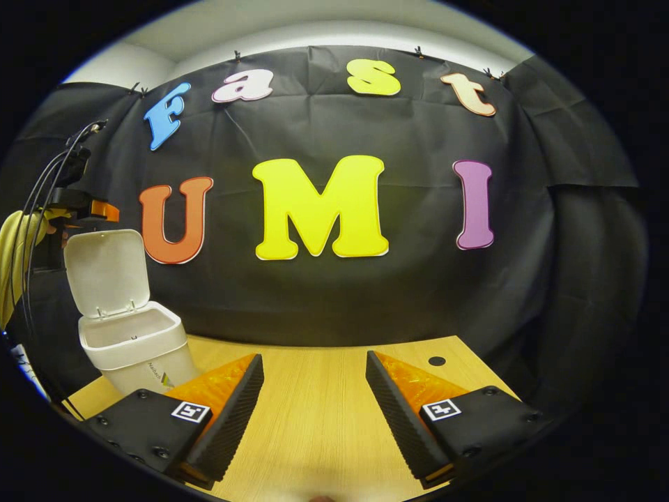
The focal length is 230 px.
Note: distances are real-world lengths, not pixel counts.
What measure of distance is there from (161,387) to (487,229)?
101.0 centimetres

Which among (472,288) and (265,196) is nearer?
(265,196)

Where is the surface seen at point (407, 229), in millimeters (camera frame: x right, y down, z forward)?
(218, -73, 641)

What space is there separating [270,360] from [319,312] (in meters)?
0.269

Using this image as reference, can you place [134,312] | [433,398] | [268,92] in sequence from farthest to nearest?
1. [268,92]
2. [134,312]
3. [433,398]

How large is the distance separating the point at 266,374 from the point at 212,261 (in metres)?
0.447

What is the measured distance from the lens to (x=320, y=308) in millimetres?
682

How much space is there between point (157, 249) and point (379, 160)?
836 mm

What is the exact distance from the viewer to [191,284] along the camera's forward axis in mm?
645

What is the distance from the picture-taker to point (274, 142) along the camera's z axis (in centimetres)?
60.2

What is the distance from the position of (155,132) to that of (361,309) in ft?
3.838

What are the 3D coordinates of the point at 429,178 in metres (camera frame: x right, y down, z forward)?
(0.298, -0.253, 0.617)

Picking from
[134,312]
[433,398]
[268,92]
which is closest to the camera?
[433,398]

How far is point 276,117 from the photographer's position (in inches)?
23.37

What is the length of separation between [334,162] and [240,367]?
63.1cm

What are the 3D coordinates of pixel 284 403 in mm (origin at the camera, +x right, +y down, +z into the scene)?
(-123, 461, 454)

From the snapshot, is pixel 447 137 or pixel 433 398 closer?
pixel 433 398

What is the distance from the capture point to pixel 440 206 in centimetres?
62.8

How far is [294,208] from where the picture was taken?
624mm

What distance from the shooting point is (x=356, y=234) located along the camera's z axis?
2.096 feet

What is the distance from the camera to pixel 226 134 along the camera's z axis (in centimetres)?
60.1

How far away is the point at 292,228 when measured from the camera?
0.634 m
